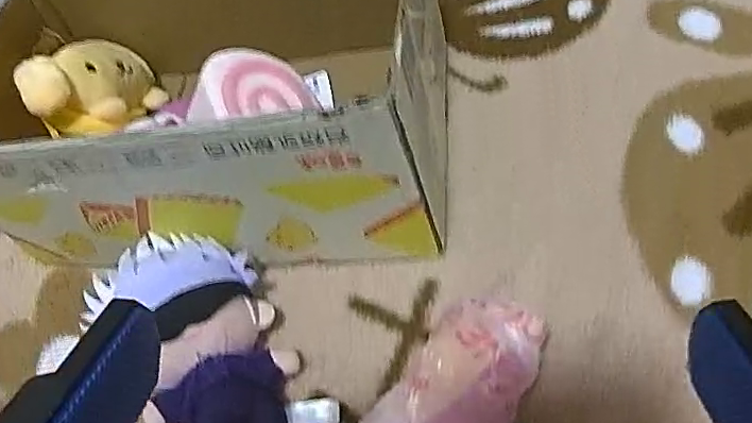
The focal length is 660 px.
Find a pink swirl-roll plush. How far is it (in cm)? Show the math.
Location: (241, 83)
Edges: (195, 87), (301, 76)
Apparent size = √((301 - 195)² + (87 - 76)²) = 107 px
Physical size ≈ 5.1 cm
Distance from the camera = focal length × physical size / apparent size = 660 × 5.1 / 107 = 31.5 cm
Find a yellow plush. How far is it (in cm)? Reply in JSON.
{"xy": [87, 88], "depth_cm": 32.0}
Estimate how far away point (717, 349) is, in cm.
9.5
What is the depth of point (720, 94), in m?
0.32
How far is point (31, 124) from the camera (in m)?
0.34
